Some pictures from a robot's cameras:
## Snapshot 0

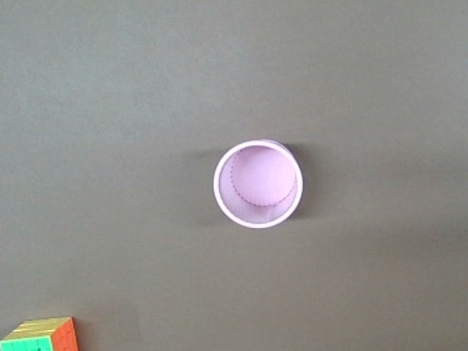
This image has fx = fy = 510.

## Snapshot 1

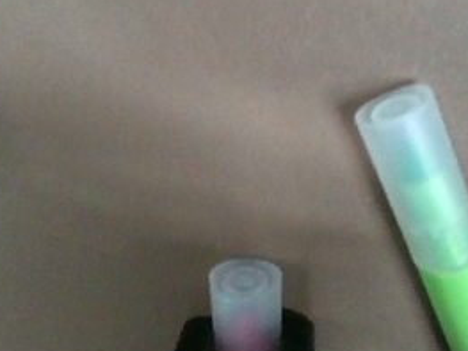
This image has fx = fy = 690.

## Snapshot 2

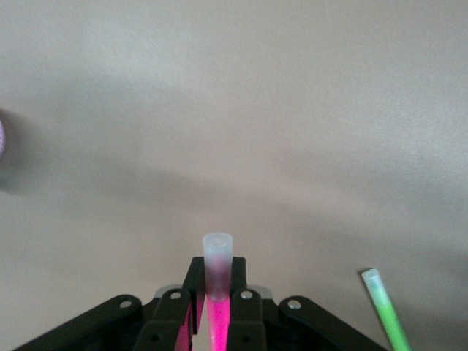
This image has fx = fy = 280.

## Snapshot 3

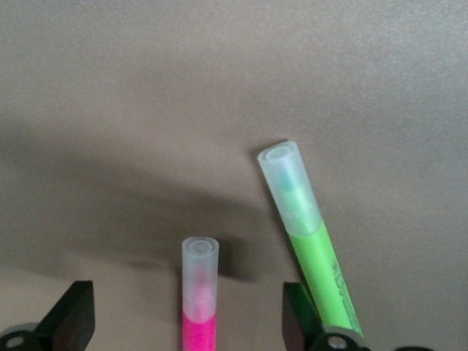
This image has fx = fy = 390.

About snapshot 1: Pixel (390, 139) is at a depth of 12 cm.
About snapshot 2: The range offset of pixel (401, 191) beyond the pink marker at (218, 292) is 12 cm.
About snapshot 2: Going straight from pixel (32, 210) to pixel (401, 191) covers 39 cm.
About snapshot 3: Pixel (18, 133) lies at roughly 14 cm from the camera.
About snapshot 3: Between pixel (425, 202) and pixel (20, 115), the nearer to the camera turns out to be pixel (20, 115).
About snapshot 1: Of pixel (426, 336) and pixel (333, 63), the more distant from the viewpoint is pixel (426, 336).
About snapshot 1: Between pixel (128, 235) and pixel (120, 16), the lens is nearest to pixel (120, 16).
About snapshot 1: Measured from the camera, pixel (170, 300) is 16 cm away.
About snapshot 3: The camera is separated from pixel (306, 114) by 15 cm.
